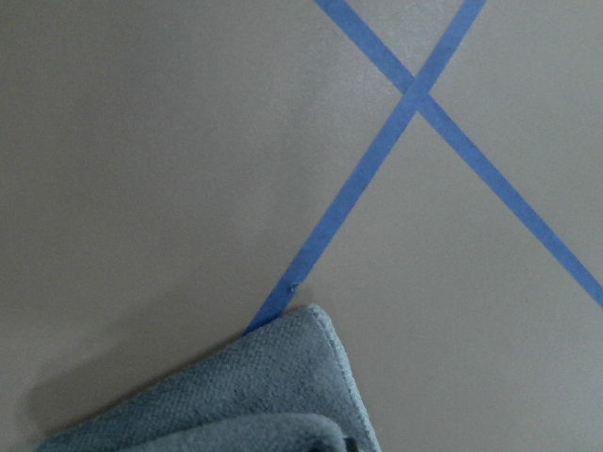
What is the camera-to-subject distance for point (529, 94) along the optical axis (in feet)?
0.767

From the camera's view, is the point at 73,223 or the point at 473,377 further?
the point at 473,377

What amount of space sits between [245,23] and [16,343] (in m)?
0.143

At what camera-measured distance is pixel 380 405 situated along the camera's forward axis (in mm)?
214

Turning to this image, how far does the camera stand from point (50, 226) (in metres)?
0.151

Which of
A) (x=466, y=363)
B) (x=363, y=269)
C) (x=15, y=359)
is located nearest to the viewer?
(x=15, y=359)

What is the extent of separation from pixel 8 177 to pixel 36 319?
0.050m

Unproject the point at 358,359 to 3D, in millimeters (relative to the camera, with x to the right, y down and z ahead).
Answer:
(27, 62, 205)

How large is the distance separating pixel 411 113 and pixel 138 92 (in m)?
0.120

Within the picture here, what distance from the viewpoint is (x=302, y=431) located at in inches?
6.63

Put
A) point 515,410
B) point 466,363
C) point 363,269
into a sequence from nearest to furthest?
1. point 363,269
2. point 466,363
3. point 515,410

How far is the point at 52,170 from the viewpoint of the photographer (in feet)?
0.488

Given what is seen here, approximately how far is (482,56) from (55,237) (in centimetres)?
20.8

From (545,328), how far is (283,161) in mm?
192

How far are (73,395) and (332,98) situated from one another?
6.05 inches

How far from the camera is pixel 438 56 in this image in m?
0.207

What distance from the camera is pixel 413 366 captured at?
0.220m

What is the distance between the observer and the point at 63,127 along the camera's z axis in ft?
0.488

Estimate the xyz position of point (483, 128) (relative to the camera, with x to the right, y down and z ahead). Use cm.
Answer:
(9.3, -5.1, 22.3)

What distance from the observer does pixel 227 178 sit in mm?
173

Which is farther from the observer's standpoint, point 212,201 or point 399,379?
point 399,379

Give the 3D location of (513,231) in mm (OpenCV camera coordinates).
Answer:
(116, 2, 240)

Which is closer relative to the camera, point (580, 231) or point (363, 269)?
point (363, 269)
